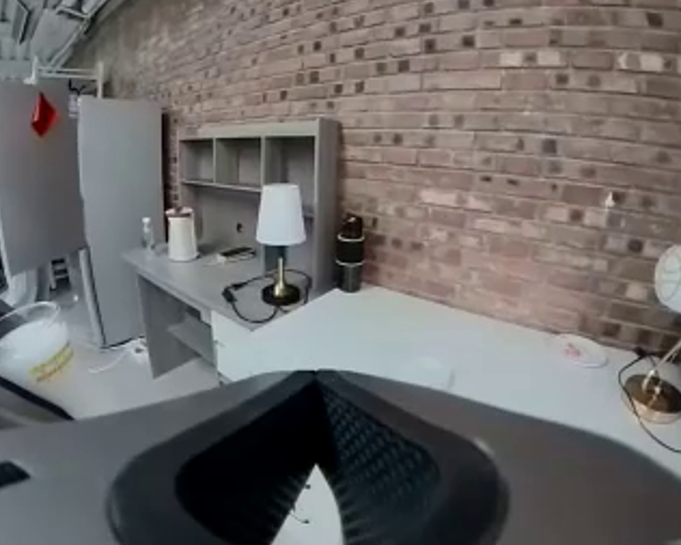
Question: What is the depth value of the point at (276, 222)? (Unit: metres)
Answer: 0.945

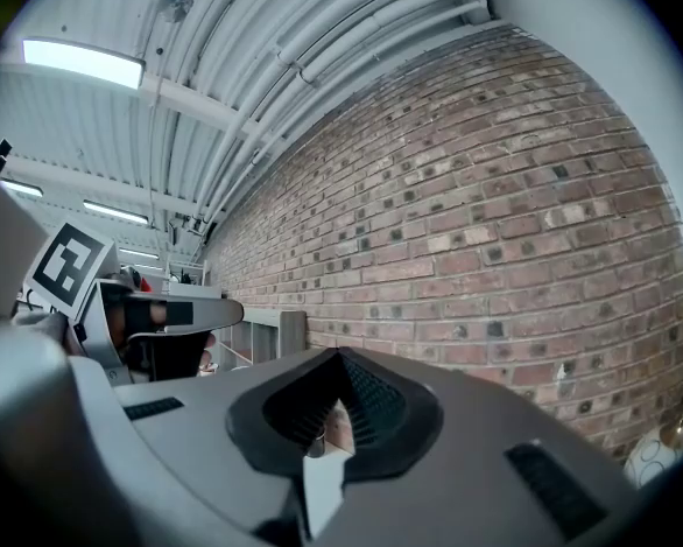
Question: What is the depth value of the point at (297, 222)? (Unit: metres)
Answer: 0.903

